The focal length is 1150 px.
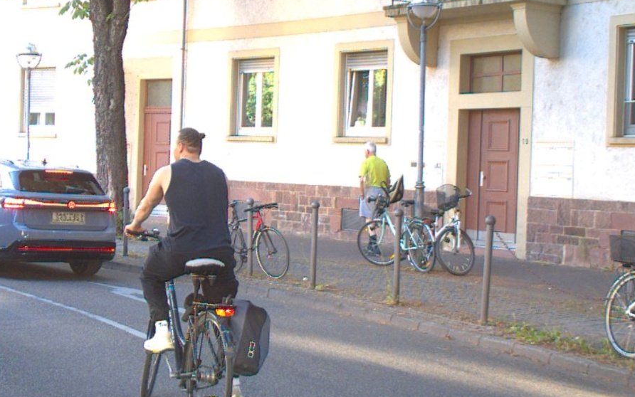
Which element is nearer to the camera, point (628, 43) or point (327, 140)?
point (628, 43)

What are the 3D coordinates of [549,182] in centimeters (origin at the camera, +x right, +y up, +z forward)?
(357, 24, 1814)

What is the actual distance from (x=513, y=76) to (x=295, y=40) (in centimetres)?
453

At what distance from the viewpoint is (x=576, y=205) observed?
1765 cm

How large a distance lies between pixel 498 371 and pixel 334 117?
13.0 m

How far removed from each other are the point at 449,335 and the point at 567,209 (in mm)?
7054

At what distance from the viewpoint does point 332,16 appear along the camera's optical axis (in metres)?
22.0

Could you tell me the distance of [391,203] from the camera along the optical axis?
55.5 ft

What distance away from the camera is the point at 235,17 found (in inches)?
938

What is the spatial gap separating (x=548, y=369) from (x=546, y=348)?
25.2 inches

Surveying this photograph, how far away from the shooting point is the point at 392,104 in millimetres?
20840

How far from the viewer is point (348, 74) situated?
21.9 metres

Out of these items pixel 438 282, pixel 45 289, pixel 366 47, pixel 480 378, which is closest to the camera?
pixel 480 378

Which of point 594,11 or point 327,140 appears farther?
point 327,140

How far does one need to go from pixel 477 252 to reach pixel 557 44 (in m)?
3.74

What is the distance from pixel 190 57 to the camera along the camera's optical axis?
24.7 meters

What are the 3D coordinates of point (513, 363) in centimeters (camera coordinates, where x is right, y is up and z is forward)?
(161, -130, 967)

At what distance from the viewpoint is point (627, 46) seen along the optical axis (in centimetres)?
1710

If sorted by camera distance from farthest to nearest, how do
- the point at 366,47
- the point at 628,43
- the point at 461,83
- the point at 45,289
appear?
1. the point at 366,47
2. the point at 461,83
3. the point at 628,43
4. the point at 45,289

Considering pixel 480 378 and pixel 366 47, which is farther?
pixel 366 47

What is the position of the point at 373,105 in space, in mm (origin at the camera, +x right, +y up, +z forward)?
(1030, 1650, 21483)

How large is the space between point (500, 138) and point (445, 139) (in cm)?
104

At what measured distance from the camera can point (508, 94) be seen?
18.8m
